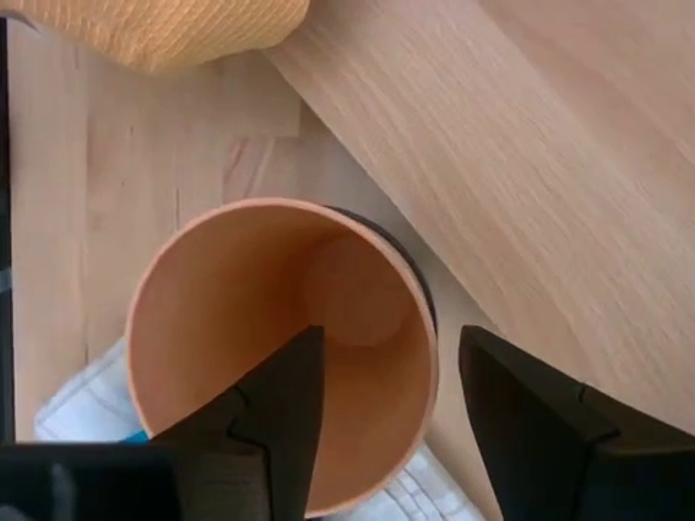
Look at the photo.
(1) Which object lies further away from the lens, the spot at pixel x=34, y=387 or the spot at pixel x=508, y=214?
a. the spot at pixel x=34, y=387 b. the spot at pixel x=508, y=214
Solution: a
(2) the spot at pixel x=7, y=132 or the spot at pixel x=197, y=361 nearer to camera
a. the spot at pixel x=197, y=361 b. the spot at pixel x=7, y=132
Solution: a
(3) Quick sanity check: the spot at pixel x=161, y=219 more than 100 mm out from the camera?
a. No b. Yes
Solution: b
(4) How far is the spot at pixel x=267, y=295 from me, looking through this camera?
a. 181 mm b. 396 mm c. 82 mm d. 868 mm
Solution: a
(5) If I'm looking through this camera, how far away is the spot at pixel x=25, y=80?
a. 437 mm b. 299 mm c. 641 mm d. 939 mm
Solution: b
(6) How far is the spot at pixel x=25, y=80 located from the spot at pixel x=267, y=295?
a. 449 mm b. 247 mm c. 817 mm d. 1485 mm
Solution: b
